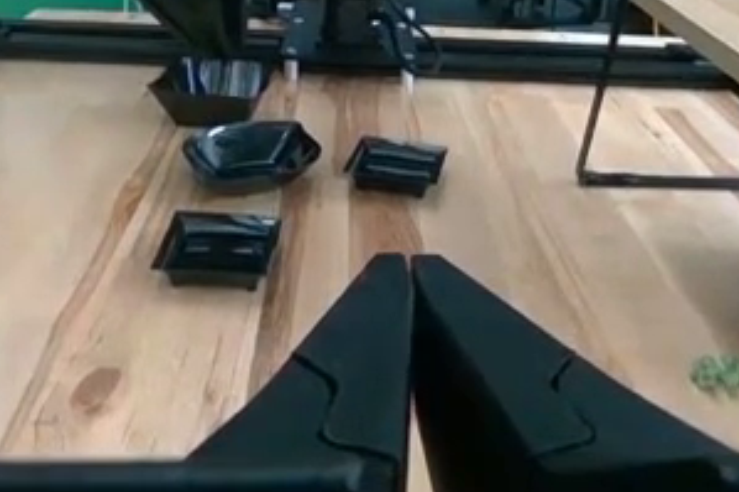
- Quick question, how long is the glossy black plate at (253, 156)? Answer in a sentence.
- It measures roughly 0.085m.
